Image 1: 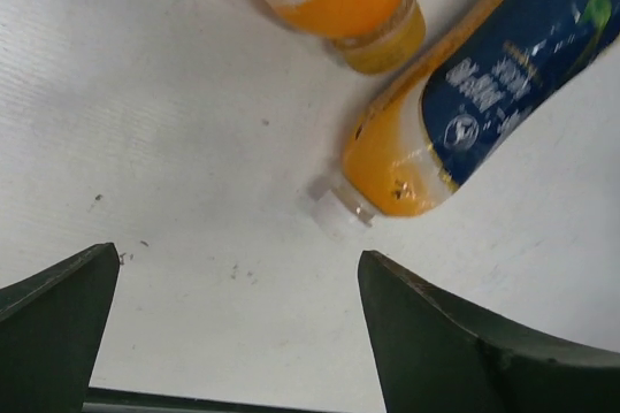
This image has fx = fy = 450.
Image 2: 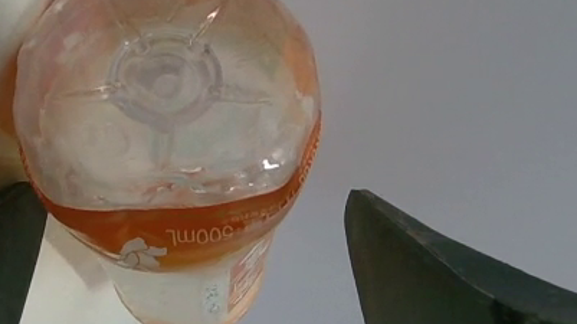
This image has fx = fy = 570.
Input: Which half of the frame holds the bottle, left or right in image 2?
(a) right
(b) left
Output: (b) left
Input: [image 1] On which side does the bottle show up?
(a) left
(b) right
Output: (b) right
